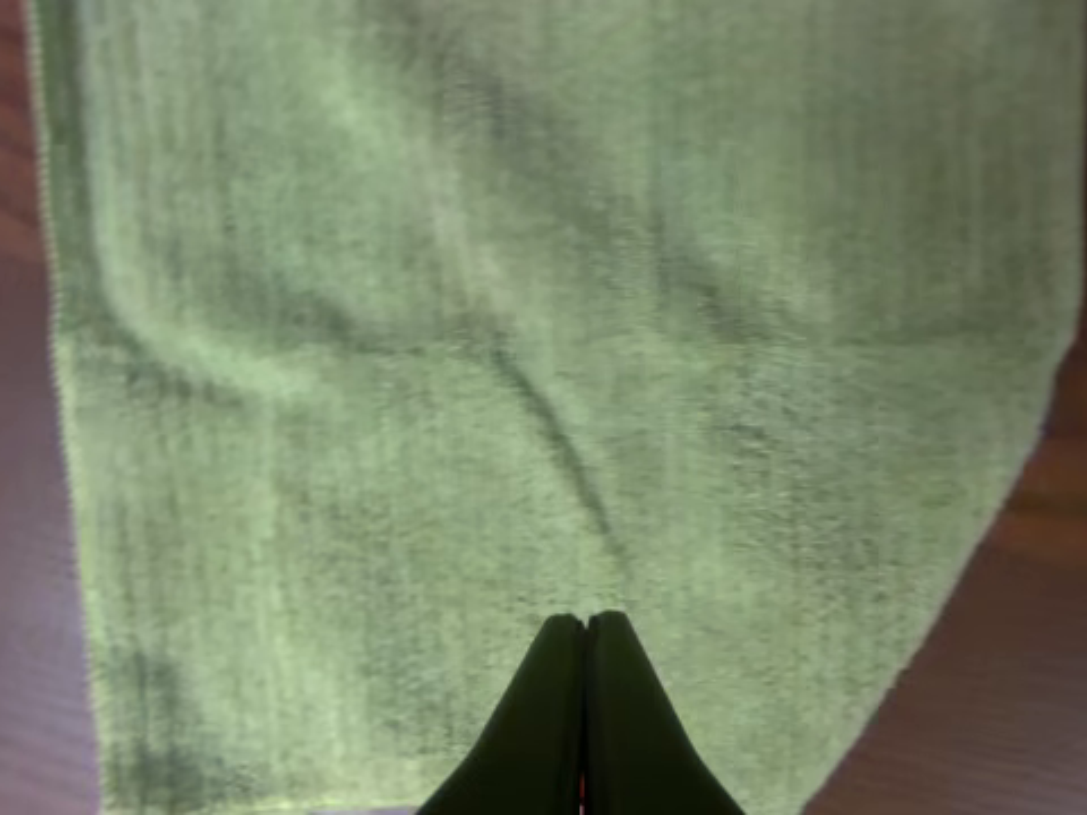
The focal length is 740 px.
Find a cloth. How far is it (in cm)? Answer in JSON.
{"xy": [567, 290], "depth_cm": 21.9}
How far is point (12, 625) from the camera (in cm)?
23.5
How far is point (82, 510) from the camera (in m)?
0.23
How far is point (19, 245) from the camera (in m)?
0.22
